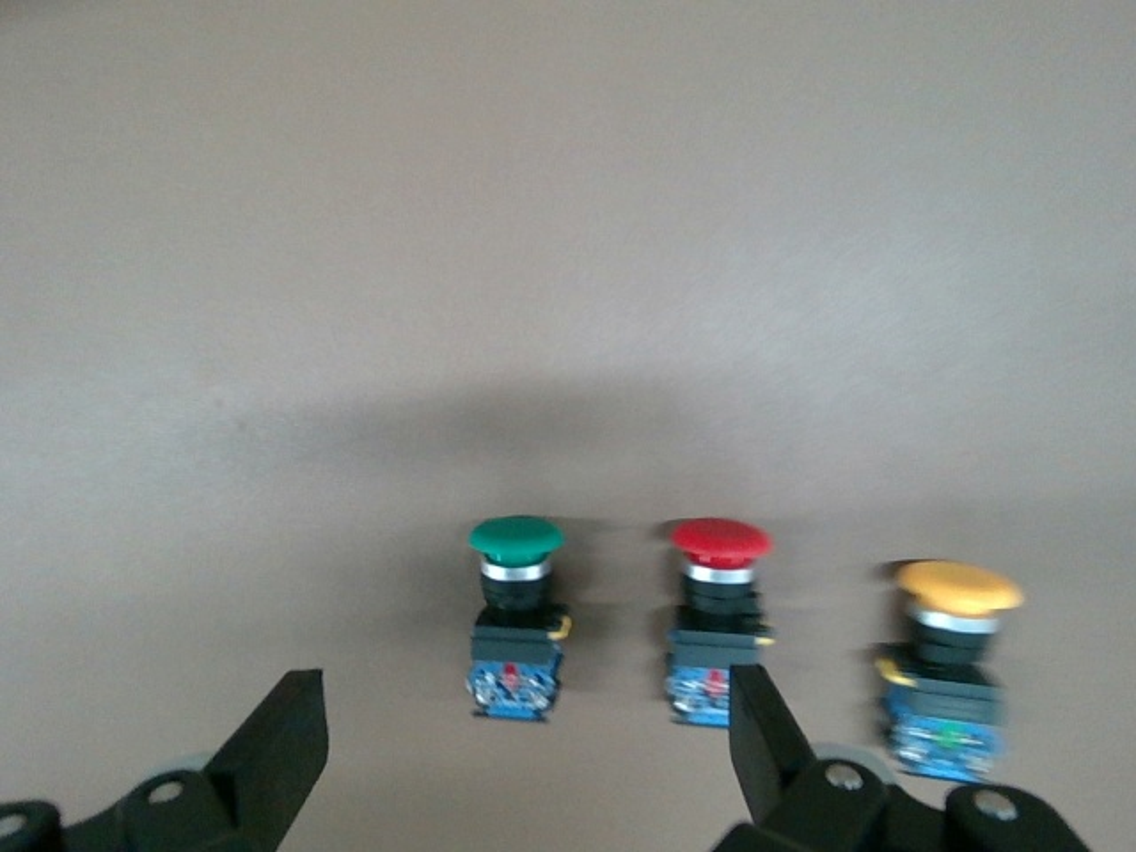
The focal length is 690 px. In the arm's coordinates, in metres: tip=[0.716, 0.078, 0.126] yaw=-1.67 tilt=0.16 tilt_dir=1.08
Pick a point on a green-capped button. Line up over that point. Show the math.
Green-capped button: pixel (519, 540)
Spot straight below the gripper: (590, 552)
Offset right in the picture ≈ -0.024 m
Offset up in the picture ≈ 0.011 m
Picture right, in the arm's axes = (cos(yaw), sin(yaw)) = (cos(-1.67), sin(-1.67)) = (-0.099, -0.995)
Picture up, in the arm's axes = (-sin(yaw), cos(yaw)) = (0.995, -0.099)
Move = offset right × picture right + offset up × picture up = -0.024 × (-0.099, -0.995) + 0.011 × (0.995, -0.099) = (0.013, 0.023) m
New position = tip + move = (0.716, 0.078) + (0.013, 0.023) = (0.729, 0.101) m
Length of the move = √(0.013² + 0.023²) = 0.026 m
Lined up before moving (within 0.02 m)? 0.026 ≥ 0.02, so no
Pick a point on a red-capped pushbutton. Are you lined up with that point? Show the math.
Red-capped pushbutton: pixel (716, 542)
Spot straight below the gripper: (590, 552)
Offset right in the picture ≈ 0.051 m
Offset up in the picture ≈ 0.011 m
Picture right, in the arm's axes = (cos(yaw), sin(yaw)) = (cos(-1.67), sin(-1.67)) = (-0.099, -0.995)
Picture up, in the arm's axes = (-sin(yaw), cos(yaw)) = (0.995, -0.099)
Move = offset right × picture right + offset up × picture up = 0.051 × (-0.099, -0.995) + 0.011 × (0.995, -0.099) = (0.006, -0.052) m
New position = tip + move = (0.716, 0.078) + (0.006, -0.052) = (0.722, 0.026) m
Length of the move = √(0.006² + (-0.052)²) = 0.052 m
Lined up (within 0.02 m)? 0.052 ≥ 0.02, so no
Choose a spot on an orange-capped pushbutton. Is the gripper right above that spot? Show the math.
Orange-capped pushbutton: pixel (961, 590)
Spot straight below the gripper: (590, 552)
Offset right in the picture ≈ 0.140 m
Offset up in the picture ≈ -0.006 m
Picture right, in the arm's axes = (cos(yaw), sin(yaw)) = (cos(-1.67), sin(-1.67)) = (-0.099, -0.995)
Picture up, in the arm's axes = (-sin(yaw), cos(yaw)) = (0.995, -0.099)
Move = offset right × picture right + offset up × picture up = 0.140 × (-0.099, -0.995) + (-0.006) × (0.995, -0.099) = (-0.020, -0.139) m
New position = tip + move = (0.716, 0.078) + (-0.020, -0.139) = (0.696, -0.061) m
Length of the move = √((-0.020)² + (-0.139)²) = 0.140 m
Lined up (within 0.02 m)? 0.140 ≥ 0.02, so no
